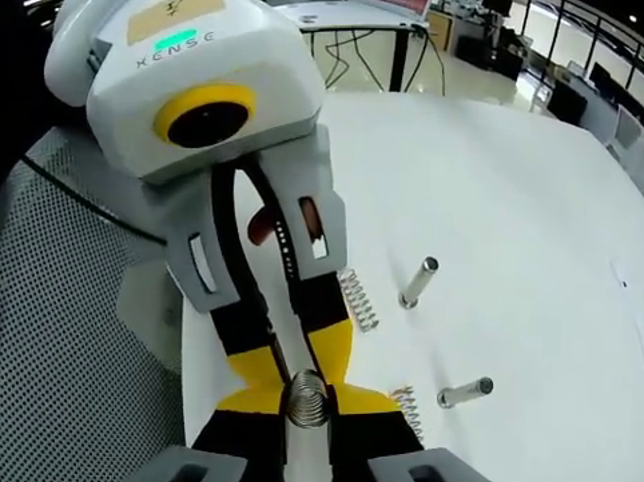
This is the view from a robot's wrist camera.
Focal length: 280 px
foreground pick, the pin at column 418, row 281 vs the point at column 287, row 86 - The point at column 287, row 86
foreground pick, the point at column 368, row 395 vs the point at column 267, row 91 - The point at column 267, row 91
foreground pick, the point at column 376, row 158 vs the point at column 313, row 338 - The point at column 313, row 338
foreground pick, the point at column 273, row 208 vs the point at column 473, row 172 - The point at column 273, row 208
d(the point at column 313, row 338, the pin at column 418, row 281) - 10.7 centimetres
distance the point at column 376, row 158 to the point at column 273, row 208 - 26.7 centimetres
